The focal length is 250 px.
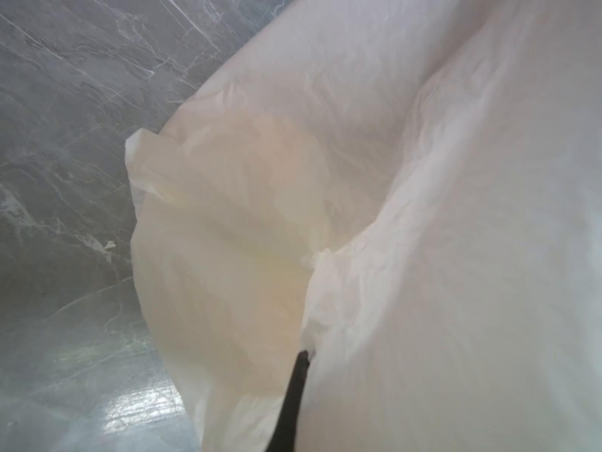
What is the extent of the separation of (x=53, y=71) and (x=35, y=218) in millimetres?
118

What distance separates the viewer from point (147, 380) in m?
0.218

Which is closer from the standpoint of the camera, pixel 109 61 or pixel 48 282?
pixel 48 282

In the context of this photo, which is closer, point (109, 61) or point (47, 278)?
point (47, 278)

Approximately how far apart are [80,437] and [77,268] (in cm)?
11.8

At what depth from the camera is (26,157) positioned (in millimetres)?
210

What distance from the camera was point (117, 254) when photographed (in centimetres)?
22.1

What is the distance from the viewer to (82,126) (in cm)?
22.4

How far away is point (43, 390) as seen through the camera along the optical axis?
198 millimetres

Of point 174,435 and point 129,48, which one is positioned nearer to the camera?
point 174,435

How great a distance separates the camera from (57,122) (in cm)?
21.9

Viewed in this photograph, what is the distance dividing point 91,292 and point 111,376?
6.5 centimetres

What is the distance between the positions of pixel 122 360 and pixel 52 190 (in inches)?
5.50

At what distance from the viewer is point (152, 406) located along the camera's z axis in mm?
217

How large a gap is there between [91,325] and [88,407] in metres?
0.057

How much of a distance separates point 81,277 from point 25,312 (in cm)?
4.0

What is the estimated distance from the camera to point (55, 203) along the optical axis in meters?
0.212

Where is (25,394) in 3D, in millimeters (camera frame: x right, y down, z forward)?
(-199, 114, 195)

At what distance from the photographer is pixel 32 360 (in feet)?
0.650

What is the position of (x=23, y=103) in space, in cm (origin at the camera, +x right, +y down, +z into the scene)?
(-22.4, -9.4, 21.3)

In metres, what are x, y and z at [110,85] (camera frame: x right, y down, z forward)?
(-0.170, -0.119, 0.234)
